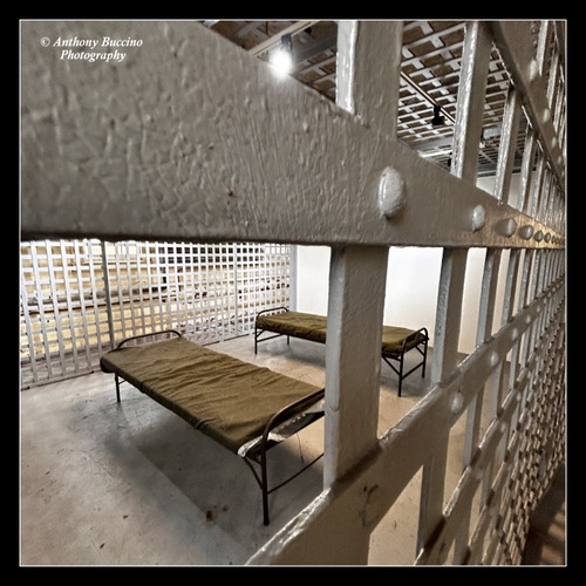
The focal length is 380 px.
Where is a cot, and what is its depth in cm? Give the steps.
Position in the image: (219, 395)
Edges: (116, 346), (320, 454)
Size in the image = √((320 − 116)² + (454 − 346)²) = 231 px
Real size ≈ 121.5 cm
Distance = focal length × real size / size in the image = 380 × 121.5 / 231 = 199.9 cm
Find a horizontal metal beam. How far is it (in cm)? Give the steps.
Position in the image: (218, 152)
Edges: (21, 101), (560, 237)
Size in the image = √((560 − 21)² + (237 − 101)²) = 556 px
Real size ≈ 51.4 cm
Distance = focal length × real size / size in the image = 380 × 51.4 / 556 = 35.1 cm
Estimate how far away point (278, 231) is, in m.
0.392
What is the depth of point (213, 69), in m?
0.350
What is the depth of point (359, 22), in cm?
43.6
